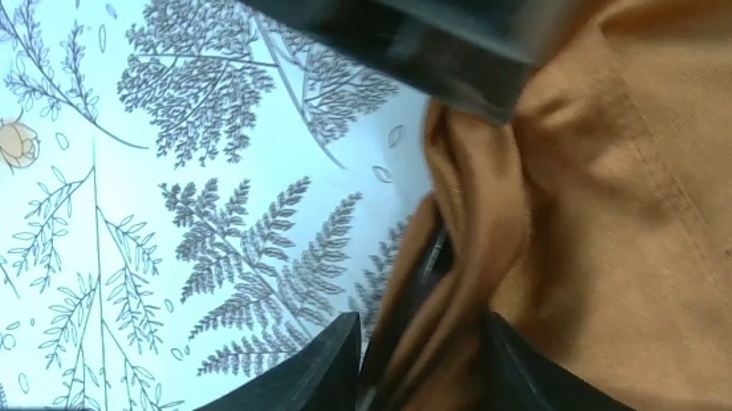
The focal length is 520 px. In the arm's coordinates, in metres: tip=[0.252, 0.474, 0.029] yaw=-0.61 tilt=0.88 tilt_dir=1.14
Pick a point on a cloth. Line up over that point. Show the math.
Cloth: at (653, 222)
Spot straight below the gripper: (420, 324)
Gap right in the picture ≈ 0.064 m
Gap up in the picture ≈ 0.029 m
Picture right, in the arm's axes = (cos(yaw), sin(yaw)) = (cos(-0.61), sin(-0.61)) = (0.820, -0.573)
Picture up, in the arm's axes = (-sin(yaw), cos(yaw)) = (0.573, 0.820)
Move = gap right × picture right + gap up × picture up = 0.064 × (0.820, -0.573) + 0.029 × (0.573, 0.820) = (0.069, -0.013) m
New position = tip + move = (0.252, 0.474) + (0.069, -0.013) = (0.321, 0.461) m
Distance to move = √(0.069² + (-0.013)²) = 0.070 m
Lined up before the move (within 0.02 m)? 0.070 ≥ 0.02, so no
